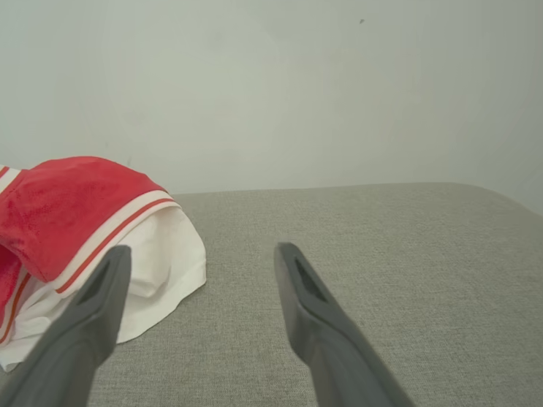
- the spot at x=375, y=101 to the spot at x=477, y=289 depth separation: 30.5cm
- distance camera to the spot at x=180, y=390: 19.8cm
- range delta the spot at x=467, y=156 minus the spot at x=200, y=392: 46.4cm
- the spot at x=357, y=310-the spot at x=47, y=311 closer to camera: The spot at x=47, y=311
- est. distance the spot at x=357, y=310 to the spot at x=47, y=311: 21.6cm
